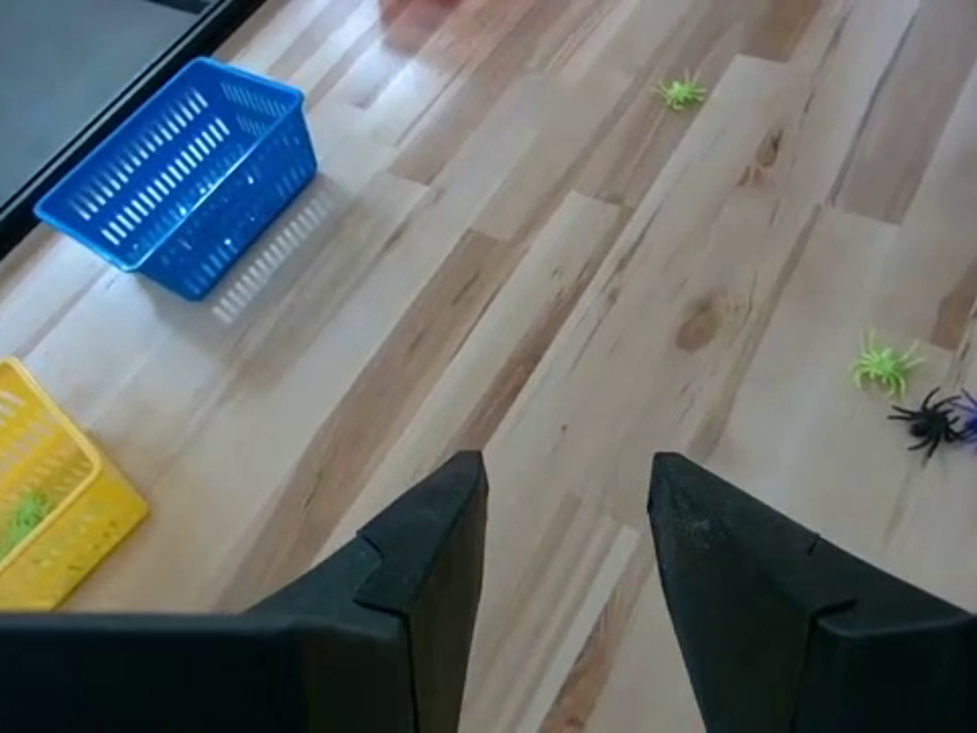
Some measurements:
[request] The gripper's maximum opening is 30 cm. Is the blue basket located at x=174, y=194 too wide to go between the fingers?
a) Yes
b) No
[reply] b
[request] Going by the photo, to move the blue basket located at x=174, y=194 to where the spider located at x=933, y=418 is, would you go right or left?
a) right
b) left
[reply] a
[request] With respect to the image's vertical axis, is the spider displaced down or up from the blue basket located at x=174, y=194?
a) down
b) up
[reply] a
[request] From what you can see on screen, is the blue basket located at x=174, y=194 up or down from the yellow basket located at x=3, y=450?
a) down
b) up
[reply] b
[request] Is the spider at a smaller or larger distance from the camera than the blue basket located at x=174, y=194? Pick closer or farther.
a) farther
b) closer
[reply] b
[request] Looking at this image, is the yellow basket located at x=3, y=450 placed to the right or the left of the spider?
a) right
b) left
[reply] b
